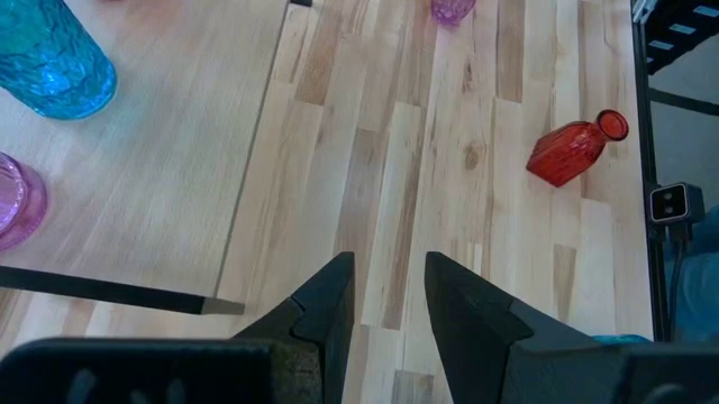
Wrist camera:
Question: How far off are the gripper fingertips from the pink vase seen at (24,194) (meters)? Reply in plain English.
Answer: Measured at the fingertips, my distance to the pink vase seen at (24,194) is 0.251 metres.

